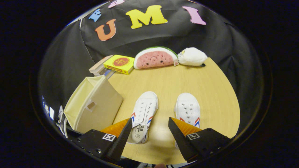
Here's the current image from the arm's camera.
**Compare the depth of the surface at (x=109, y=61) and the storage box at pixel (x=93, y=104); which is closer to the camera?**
I'd say the storage box at pixel (x=93, y=104).

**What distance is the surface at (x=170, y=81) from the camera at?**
369 mm or so.

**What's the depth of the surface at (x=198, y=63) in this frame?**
That's 370 mm.

